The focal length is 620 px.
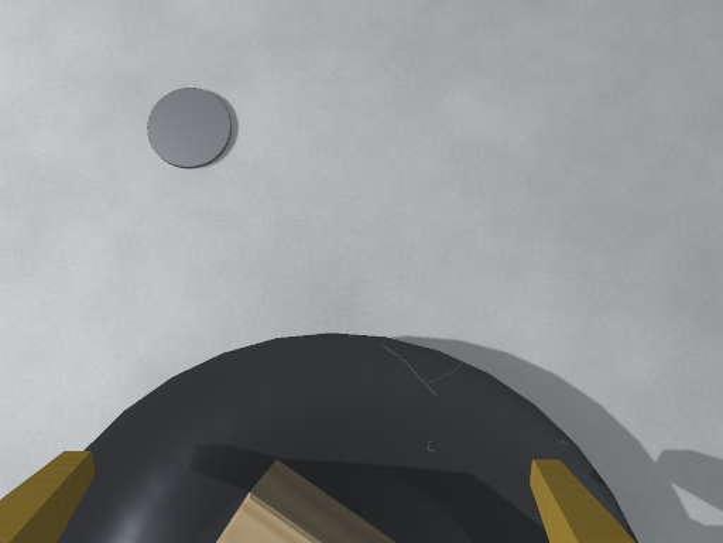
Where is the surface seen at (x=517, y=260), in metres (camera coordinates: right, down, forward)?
(0.045, -0.003, 0.179)

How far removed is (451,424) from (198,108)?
4.53 inches

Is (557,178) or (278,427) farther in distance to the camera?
(557,178)

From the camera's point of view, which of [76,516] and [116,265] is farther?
[116,265]

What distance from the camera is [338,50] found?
18.8 centimetres

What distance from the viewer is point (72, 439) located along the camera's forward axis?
16.9cm

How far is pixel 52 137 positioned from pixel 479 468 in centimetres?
15.3

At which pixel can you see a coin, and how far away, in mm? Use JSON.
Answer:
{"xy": [189, 127], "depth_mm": 182}

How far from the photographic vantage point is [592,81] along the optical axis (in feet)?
0.617

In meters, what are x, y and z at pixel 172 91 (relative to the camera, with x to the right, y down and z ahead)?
(-0.056, -0.054, 0.185)

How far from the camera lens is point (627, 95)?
18.7 centimetres

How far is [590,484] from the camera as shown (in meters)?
0.152

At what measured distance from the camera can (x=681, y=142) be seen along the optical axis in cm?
18.5

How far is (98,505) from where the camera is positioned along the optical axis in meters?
0.153

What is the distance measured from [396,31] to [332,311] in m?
0.088

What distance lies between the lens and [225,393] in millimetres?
157

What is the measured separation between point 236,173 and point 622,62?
0.399 ft
